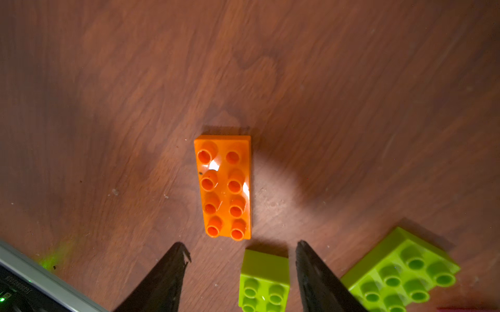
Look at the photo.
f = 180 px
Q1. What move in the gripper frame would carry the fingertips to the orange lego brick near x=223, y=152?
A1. 0.012 m to the left; 0.046 m up; 0.024 m forward.

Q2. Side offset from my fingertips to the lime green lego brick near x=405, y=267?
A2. 0.091 m to the right.

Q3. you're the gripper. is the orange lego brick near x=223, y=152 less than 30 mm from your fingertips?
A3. No.

